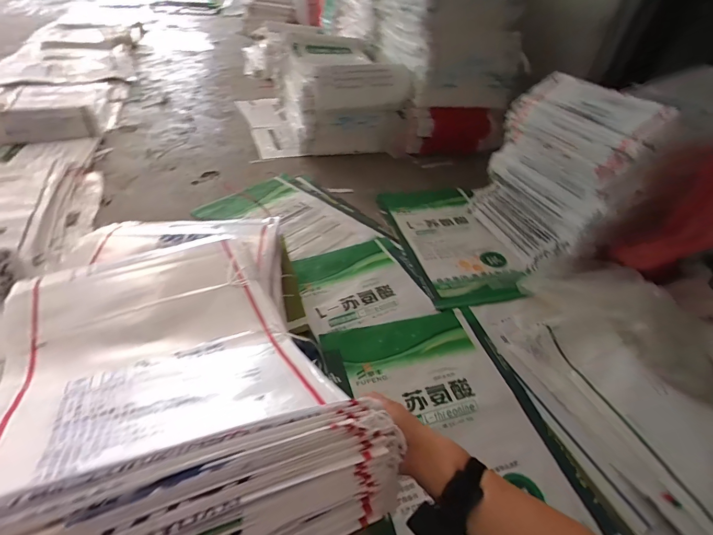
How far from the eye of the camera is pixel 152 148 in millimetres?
2106

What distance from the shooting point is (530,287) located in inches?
53.06

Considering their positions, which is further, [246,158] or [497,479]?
[246,158]

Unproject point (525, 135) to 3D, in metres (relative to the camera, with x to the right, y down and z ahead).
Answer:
(0.666, -0.522, 1.495)

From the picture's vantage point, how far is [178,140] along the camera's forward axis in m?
2.23

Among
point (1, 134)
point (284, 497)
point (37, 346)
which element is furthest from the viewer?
point (1, 134)

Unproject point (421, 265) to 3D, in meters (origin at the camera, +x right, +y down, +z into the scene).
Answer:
(0.265, -0.010, 1.556)

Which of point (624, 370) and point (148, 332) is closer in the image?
point (148, 332)

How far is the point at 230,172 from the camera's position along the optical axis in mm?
2018

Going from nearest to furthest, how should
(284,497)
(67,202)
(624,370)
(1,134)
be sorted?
(284,497) < (624,370) < (67,202) < (1,134)

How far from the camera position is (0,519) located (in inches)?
13.07

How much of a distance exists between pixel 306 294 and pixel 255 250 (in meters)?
0.28

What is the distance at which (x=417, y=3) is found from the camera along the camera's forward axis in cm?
203.0

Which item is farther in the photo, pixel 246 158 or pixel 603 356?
pixel 246 158

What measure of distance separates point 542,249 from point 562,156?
1.172 ft

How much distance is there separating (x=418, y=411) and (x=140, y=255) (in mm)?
892

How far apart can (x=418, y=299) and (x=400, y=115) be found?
1.27 metres

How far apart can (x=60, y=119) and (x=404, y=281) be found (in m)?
2.09

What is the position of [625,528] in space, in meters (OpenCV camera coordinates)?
(0.624, 0.604, 0.878)

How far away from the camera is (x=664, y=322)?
120.2 cm

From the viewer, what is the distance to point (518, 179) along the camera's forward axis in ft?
5.13

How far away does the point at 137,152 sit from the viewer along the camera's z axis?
2036 mm

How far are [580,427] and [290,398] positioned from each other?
843mm
